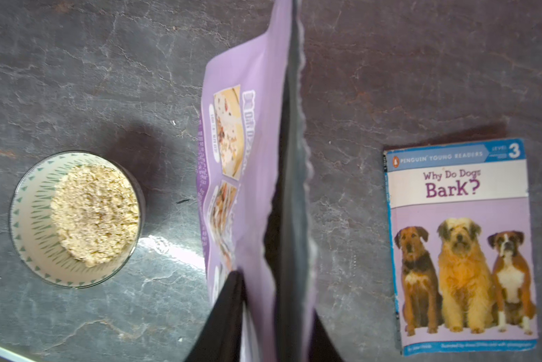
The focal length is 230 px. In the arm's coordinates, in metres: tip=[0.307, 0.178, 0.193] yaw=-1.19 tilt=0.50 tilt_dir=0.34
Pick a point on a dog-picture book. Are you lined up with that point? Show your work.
Dog-picture book: pixel (456, 188)
Where the gripper would land: (260, 284)
Error right in the image ~ 0.233 m
Error up in the image ~ 0.018 m
Image right, in the arm's axes = (cos(yaw), sin(yaw)) = (cos(-1.19), sin(-1.19)) = (0.372, -0.928)
Image up, in the arm's axes = (-sin(yaw), cos(yaw)) = (0.928, 0.372)
Move = error right * image right + error up * image up = 0.233 * (0.372, -0.928) + 0.018 * (0.928, 0.372) = (0.103, -0.210) m
New position = tip + move = (0.307, 0.178) + (0.103, -0.210) = (0.410, -0.032) m
Distance to move = sqrt(0.103**2 + (-0.210)**2) = 0.234 m
Lined up (within 0.02 m)? 0.234 >= 0.02, so no
